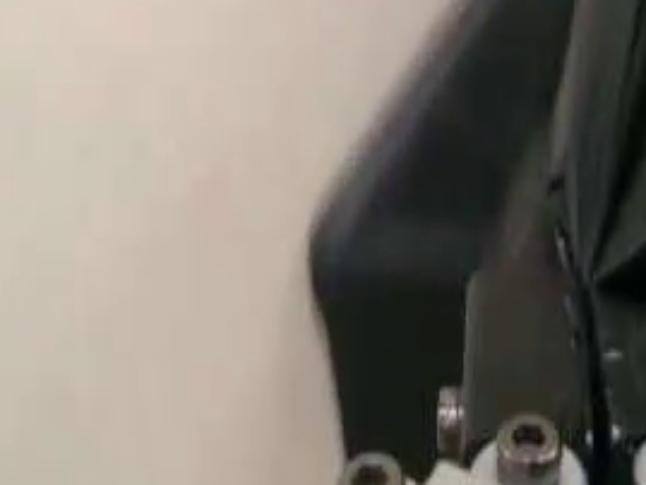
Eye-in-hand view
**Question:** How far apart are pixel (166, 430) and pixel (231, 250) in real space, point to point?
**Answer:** Roughly 6.2 centimetres in a straight line.

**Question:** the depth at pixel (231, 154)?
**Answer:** About 27.9 centimetres.

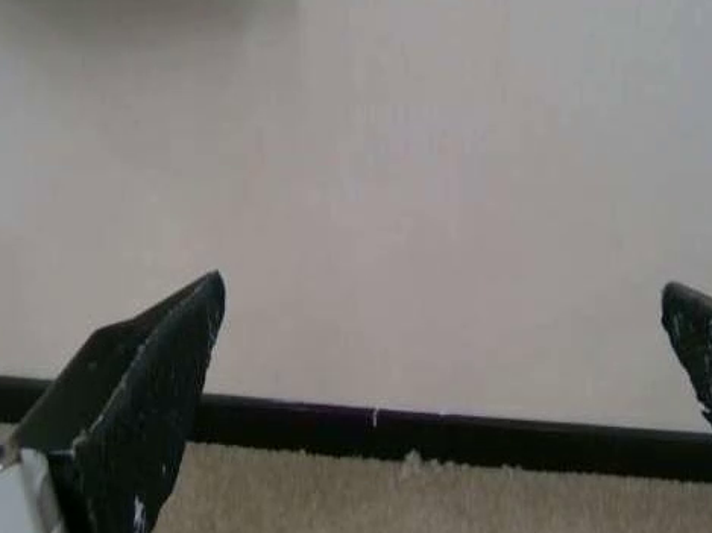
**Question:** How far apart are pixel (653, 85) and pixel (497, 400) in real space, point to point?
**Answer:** Roughly 26.7 centimetres in a straight line.

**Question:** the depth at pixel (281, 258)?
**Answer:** About 48.8 centimetres.

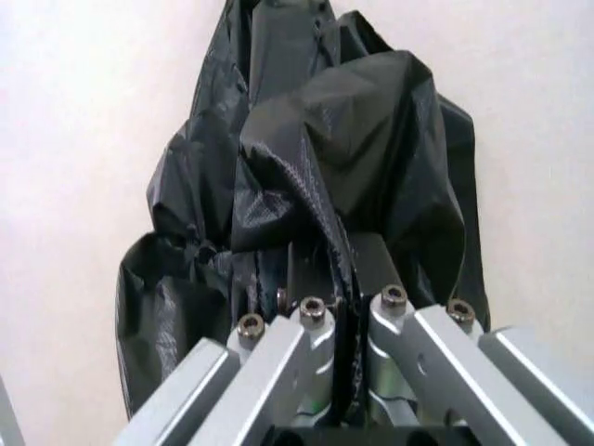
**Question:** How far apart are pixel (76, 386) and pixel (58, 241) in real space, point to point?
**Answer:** Roughly 16.7 centimetres in a straight line.

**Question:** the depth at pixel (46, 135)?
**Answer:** About 36.1 centimetres.

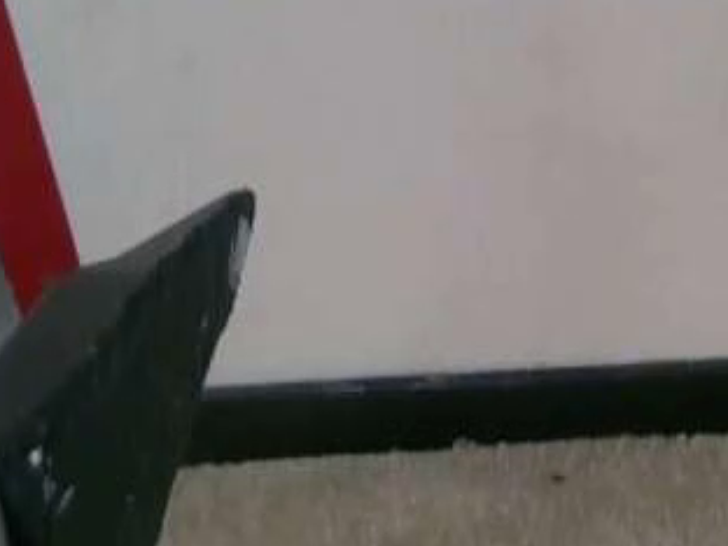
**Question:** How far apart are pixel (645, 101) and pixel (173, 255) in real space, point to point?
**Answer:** Roughly 40.3 centimetres in a straight line.

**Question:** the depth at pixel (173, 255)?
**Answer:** About 10.9 centimetres.

